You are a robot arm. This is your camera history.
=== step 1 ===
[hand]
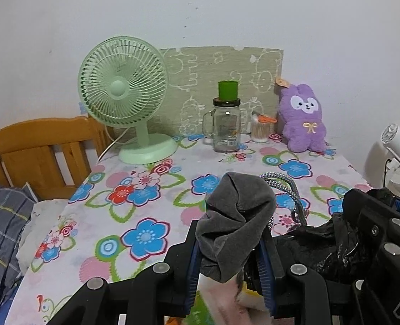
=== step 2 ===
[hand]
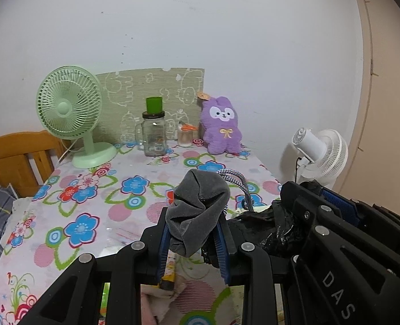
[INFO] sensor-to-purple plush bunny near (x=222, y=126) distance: 0.574 meters
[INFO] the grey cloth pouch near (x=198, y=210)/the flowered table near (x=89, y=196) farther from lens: the flowered table
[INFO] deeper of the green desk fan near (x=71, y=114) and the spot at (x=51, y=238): the green desk fan near (x=71, y=114)
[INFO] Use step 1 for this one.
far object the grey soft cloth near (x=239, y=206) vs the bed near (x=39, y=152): the bed
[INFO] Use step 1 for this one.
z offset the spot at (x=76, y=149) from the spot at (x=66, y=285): 0.467 meters
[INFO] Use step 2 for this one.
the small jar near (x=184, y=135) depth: 0.607 meters
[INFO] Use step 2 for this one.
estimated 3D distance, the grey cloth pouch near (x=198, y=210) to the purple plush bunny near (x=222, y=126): 0.502 meters
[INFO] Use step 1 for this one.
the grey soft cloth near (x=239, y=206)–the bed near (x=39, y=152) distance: 0.921 meters
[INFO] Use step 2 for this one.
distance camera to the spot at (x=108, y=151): 0.538 meters
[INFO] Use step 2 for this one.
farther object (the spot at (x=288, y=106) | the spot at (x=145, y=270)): the spot at (x=288, y=106)
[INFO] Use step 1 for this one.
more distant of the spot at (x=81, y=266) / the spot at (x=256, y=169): the spot at (x=256, y=169)
